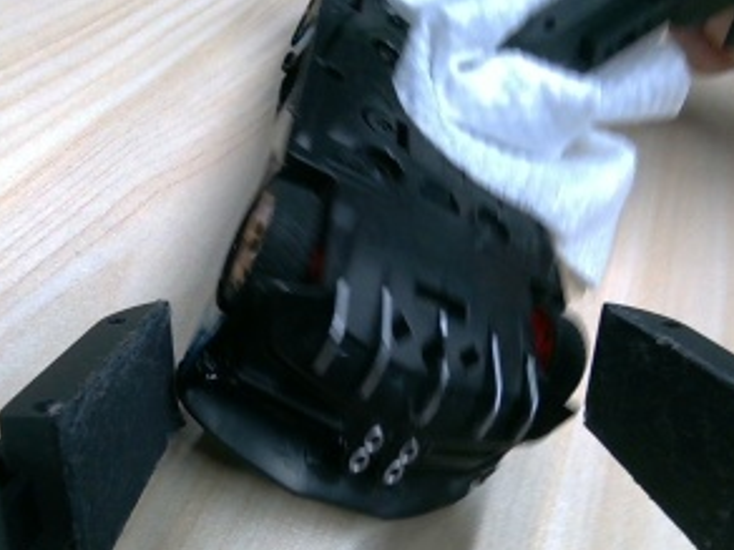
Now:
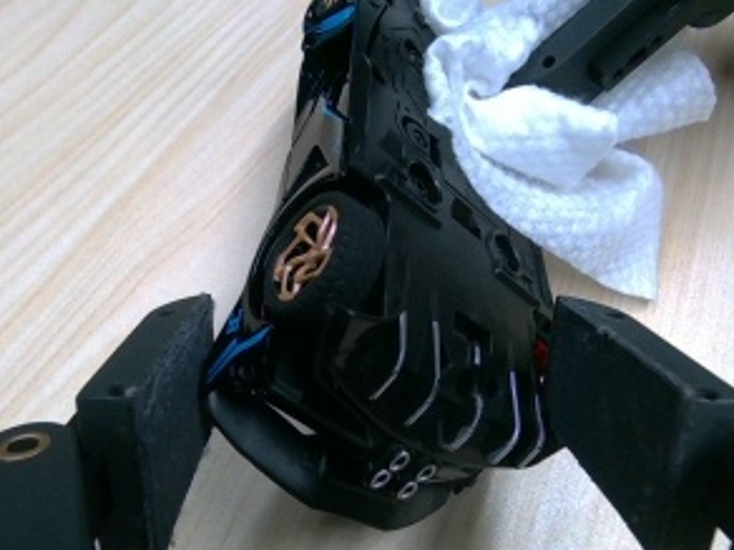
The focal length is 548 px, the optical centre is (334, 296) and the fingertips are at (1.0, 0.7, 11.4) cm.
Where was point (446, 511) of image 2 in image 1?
[460, 505]
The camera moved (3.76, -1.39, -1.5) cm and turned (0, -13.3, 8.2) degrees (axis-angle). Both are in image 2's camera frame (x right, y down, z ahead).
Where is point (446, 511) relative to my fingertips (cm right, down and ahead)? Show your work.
Same point in image 1: (460, 505)
Lens distortion: small
Without the rotation = (460, 505) rotated by (0, 13.3, -8.2) degrees = (636, 493)
Disparity in x = 636 - 446 = 190 px
Pixels from centre = 636 - 334 = 302 px
Depth = (focal length * move right - pixels from centre * move ahead) / disparity = (548 * 3.76 - 302 * (-1.5)) / 190 = (2060.48 - (-453)) / 190 = 2513.48 / 190 = 13.2 cm
Right of the camera = (x - centre x) * depth / focal length = (446 - 334) * 13.2 / 548 = 2.7 cm
Down from the camera = (y - centre y) * depth / focal length = (511 - 296) * 13.2 / 548 = 5.2 cm
Offset = (right, down, depth) - fingertips = (2.7, 5.2, 13.2) - (1.0, 0.7, 11.4) = (1.7, 4.5, 1.8) cm
Between the fingers? no
